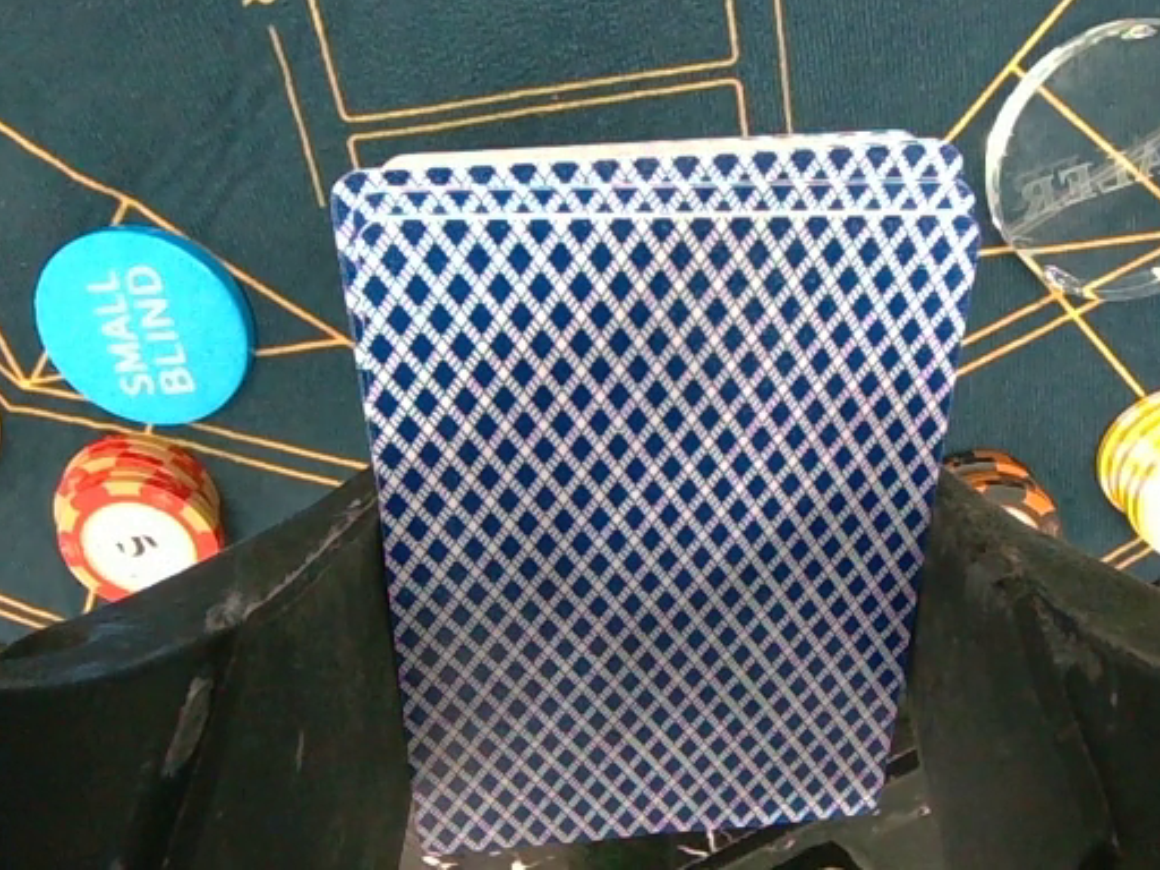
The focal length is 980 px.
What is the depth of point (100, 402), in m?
0.24
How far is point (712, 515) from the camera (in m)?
0.11
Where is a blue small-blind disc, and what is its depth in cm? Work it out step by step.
Position in the image: (143, 313)
Edge pixels: (67, 245), (224, 402)
Apparent span = sqrt((224 - 67)**2 + (402 - 245)**2) = 222 px
Physical span ~ 5.0 cm
Depth = focal length * physical span / apparent span = 980 * 5.0 / 222 = 22.1 cm
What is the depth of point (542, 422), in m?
0.10
